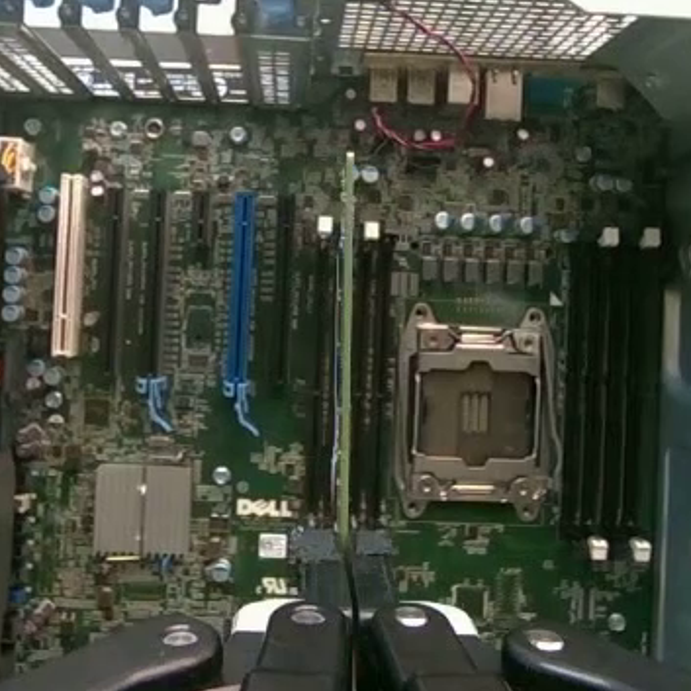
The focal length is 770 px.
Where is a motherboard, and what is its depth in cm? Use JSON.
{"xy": [294, 322], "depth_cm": 37.4}
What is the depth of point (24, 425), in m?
0.369
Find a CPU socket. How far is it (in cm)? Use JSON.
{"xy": [472, 384], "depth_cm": 37.2}
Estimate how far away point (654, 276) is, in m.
0.376
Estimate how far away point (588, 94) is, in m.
0.373
